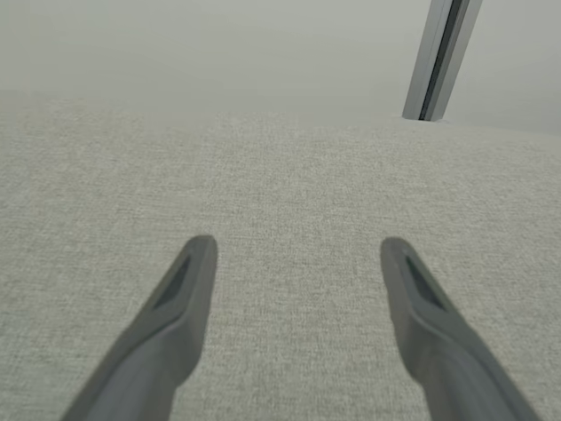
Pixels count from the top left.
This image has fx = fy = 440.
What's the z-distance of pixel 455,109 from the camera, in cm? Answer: 69.7
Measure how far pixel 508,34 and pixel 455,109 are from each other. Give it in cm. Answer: 13.2
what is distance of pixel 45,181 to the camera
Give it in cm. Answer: 26.5
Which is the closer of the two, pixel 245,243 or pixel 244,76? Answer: pixel 245,243
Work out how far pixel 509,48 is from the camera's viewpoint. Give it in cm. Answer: 63.1
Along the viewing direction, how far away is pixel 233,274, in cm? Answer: 20.6
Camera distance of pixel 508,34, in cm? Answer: 61.9
